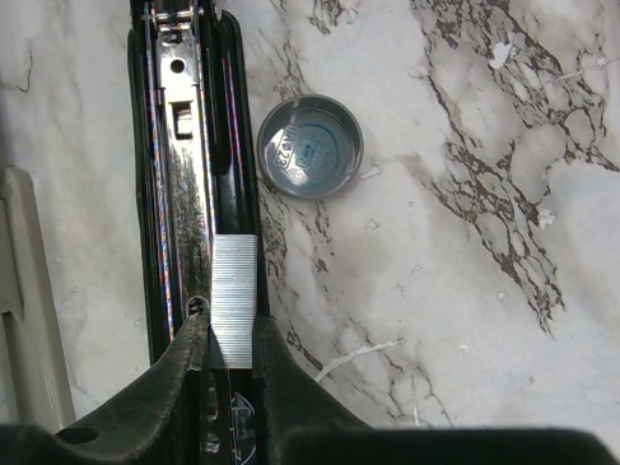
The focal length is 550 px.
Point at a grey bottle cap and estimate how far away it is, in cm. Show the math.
Pixel: (311, 134)
Opposite edges: (310, 94), (310, 198)
Size in the image = 198 - 94 = 104 px
Real size ≈ 3.1 cm
Distance from the camera = focal length * real size / size in the image = 550 * 3.1 / 104 = 16.4 cm
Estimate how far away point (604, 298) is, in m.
0.181
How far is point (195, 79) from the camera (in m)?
0.158
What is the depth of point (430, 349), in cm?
18.4
